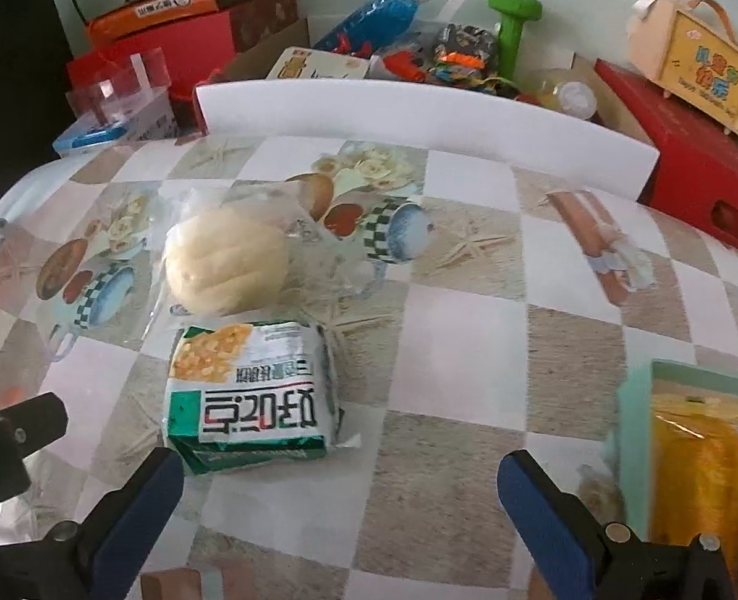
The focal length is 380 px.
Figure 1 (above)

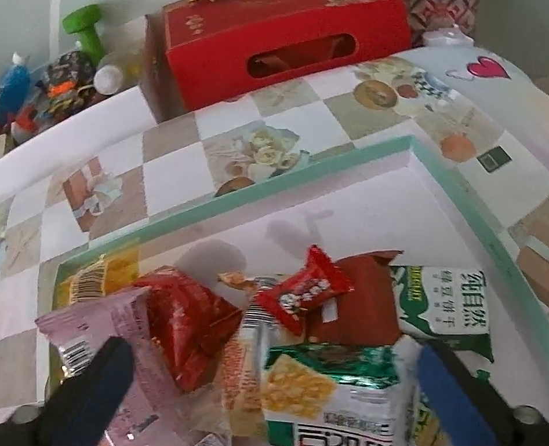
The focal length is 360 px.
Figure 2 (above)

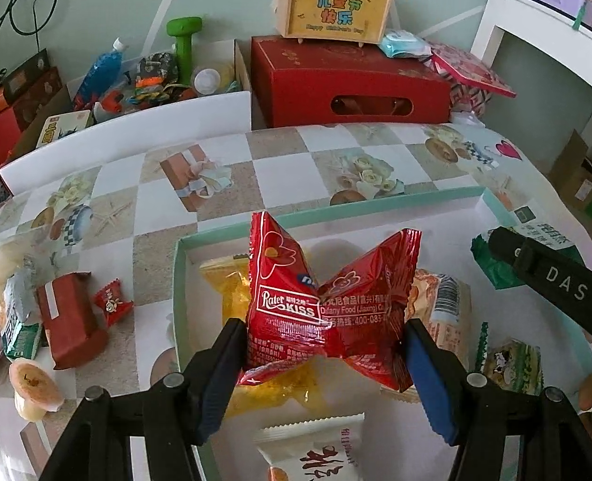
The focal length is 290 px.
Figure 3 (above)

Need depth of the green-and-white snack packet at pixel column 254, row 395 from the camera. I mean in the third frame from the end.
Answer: about 12.7 cm
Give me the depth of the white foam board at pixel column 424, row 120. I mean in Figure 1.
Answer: about 27.8 cm
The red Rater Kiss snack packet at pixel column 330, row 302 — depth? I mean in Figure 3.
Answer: about 9.3 cm
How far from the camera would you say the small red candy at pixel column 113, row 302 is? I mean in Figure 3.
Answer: about 17.7 cm
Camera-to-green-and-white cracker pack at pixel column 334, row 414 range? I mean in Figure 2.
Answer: about 12.2 cm
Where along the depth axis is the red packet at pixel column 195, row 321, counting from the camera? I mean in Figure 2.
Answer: about 17.9 cm
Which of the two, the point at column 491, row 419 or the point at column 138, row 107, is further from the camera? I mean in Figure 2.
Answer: the point at column 138, row 107
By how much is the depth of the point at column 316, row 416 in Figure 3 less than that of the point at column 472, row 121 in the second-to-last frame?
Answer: 11.7 cm
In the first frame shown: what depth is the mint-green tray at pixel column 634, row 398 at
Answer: about 13.4 cm
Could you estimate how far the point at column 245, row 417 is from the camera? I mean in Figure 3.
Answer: about 15.0 cm
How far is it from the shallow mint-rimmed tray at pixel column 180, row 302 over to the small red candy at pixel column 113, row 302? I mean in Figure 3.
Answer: about 6.1 cm
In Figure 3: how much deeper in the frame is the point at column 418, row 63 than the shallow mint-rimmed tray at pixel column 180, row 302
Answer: about 29.8 cm
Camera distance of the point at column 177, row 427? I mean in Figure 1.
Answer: about 11.7 cm
